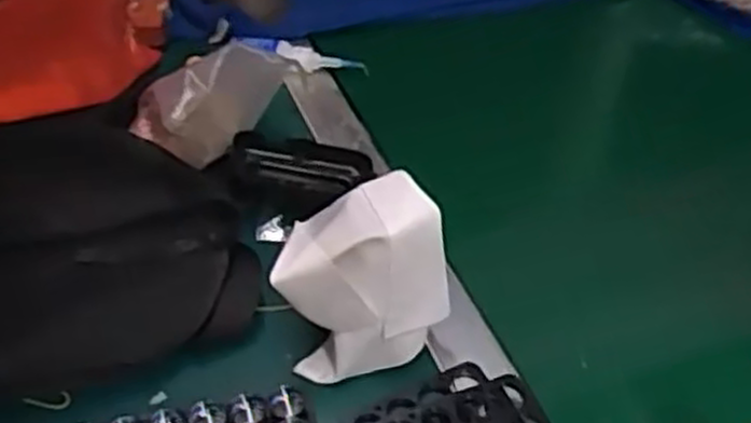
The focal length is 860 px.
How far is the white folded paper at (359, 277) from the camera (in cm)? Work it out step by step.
Edges: (353, 188), (403, 365)
True size ≈ 11.4 cm
Apparent size = √((403 - 353)² + (365 - 188)²) = 184 px
Depth = focal length · true size / apparent size = 860 · 11.4 / 184 = 53.3 cm
